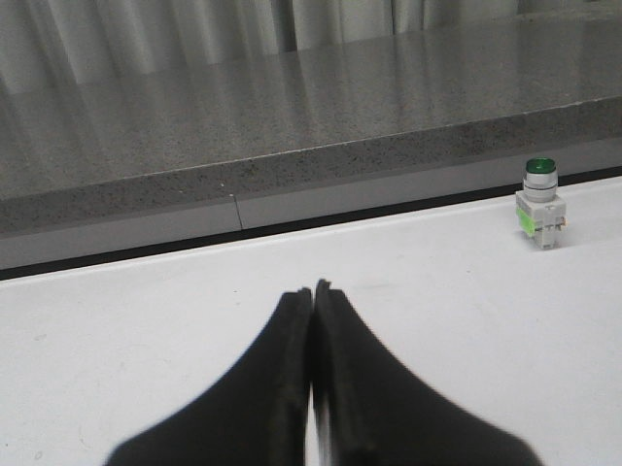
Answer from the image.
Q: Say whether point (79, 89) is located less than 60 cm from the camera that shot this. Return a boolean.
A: false
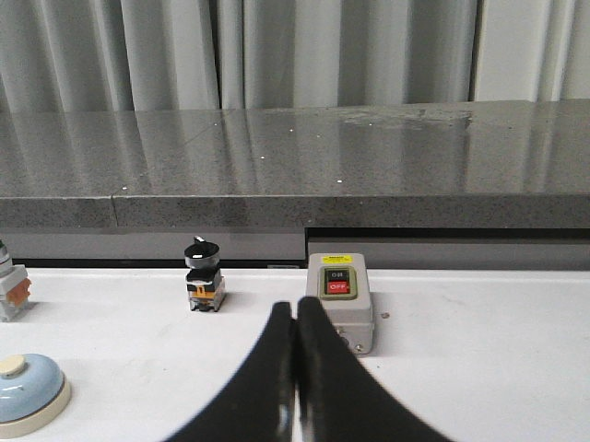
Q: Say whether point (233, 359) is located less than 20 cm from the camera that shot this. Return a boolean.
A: false
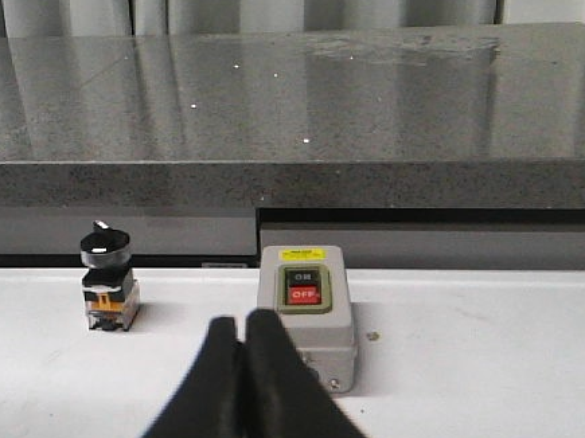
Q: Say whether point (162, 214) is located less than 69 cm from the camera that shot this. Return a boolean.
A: true
